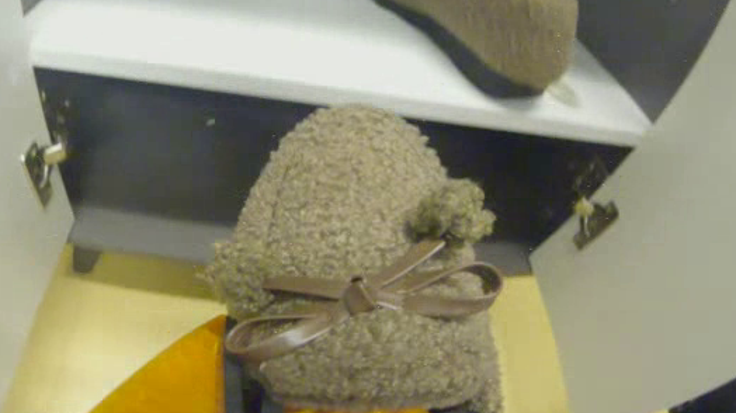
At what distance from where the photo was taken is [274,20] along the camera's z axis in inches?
13.35

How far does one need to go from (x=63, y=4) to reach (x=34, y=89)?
9.0 cm

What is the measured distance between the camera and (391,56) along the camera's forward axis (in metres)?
0.351

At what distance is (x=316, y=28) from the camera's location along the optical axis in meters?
0.347

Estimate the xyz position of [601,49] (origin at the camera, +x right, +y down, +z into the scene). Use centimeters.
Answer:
(26.5, -16.4, 41.3)

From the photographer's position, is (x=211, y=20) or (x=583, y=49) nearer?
(x=211, y=20)

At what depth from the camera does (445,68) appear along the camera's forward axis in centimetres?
35.9

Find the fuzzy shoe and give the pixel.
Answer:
[357,250]

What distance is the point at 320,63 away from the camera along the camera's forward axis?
1.050 feet

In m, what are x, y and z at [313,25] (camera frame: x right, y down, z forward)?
(-0.041, -0.172, 0.349)

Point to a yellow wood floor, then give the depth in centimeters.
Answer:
[104,329], 50.8 centimeters

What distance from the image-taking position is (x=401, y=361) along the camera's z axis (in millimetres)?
110

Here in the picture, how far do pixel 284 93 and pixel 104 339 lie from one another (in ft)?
1.490

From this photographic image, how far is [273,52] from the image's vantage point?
1.025 ft

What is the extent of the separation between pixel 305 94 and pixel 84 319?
0.467m

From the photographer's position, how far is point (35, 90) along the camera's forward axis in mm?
263

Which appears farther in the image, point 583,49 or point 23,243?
point 583,49

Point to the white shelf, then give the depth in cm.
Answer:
(209, 41), 30.1 cm

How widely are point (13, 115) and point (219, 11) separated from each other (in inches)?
7.82
